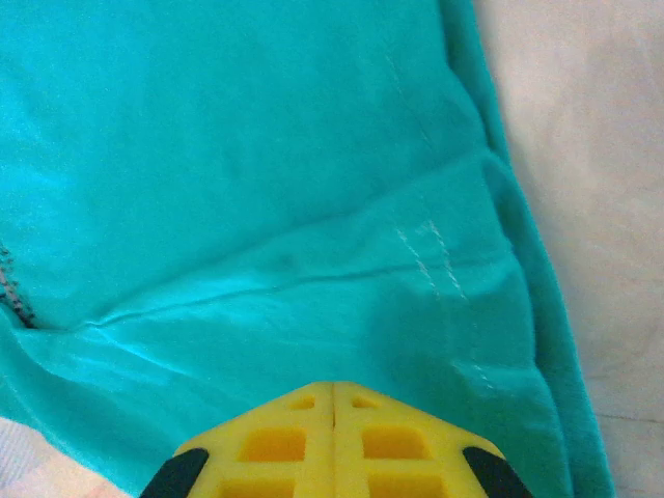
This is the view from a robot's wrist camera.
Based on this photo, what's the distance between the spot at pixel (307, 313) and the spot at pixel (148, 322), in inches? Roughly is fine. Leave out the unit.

3

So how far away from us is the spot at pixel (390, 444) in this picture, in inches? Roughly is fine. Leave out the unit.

3

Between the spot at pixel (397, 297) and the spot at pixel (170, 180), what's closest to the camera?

spot at pixel (397, 297)

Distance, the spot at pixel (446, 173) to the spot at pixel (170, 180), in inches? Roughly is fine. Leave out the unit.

3

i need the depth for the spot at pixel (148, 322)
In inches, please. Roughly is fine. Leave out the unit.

6

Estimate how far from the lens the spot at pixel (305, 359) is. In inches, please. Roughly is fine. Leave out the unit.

5

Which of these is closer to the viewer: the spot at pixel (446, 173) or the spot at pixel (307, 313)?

spot at pixel (446, 173)

